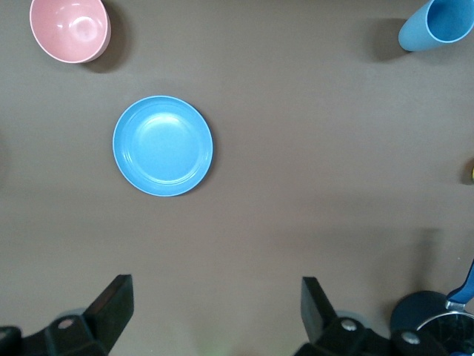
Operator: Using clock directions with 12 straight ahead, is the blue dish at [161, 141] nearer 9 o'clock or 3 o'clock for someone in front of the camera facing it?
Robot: 3 o'clock
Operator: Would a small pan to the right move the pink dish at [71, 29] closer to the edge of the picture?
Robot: yes
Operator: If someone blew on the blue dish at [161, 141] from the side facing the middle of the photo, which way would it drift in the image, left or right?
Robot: left
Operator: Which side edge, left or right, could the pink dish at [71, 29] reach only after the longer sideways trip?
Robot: right
